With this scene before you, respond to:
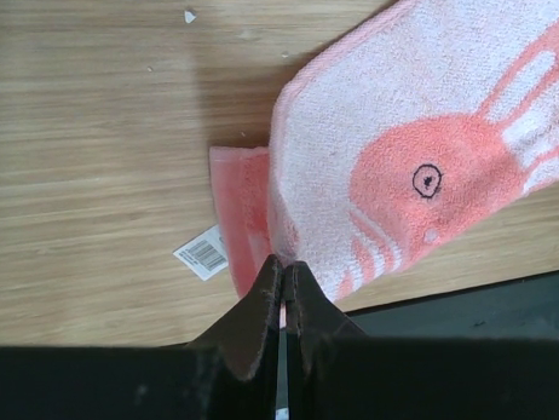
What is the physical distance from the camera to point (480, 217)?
29.9 cm

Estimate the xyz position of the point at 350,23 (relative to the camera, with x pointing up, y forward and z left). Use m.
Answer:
(0.084, 0.211, -0.032)

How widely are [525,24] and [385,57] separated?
0.079 metres

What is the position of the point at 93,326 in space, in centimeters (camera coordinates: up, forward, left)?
(-6.9, 28.7, 11.1)

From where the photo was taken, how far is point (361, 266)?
28.4 centimetres

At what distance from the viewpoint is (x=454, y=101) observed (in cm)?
25.6

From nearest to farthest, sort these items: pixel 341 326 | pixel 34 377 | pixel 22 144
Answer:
pixel 34 377 < pixel 341 326 < pixel 22 144

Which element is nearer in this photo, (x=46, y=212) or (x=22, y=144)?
(x=22, y=144)

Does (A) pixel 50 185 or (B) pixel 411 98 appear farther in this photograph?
(B) pixel 411 98

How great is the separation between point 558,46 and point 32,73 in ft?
0.853

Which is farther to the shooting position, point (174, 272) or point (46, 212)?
point (174, 272)

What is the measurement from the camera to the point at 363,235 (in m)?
0.278

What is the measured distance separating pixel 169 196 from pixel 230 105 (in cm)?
5.7

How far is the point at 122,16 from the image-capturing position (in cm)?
18.5

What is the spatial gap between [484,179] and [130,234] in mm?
211

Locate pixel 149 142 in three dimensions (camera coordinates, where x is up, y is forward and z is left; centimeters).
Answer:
(3.1, 22.2, 6.0)

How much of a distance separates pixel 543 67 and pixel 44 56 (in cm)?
25.0

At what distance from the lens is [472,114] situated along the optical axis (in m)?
0.264

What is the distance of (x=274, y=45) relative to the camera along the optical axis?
208mm

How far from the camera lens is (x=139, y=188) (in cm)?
23.6

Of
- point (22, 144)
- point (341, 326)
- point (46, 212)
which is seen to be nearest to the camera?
point (341, 326)

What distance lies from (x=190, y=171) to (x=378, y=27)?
0.368 feet

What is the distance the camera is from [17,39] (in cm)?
18.0
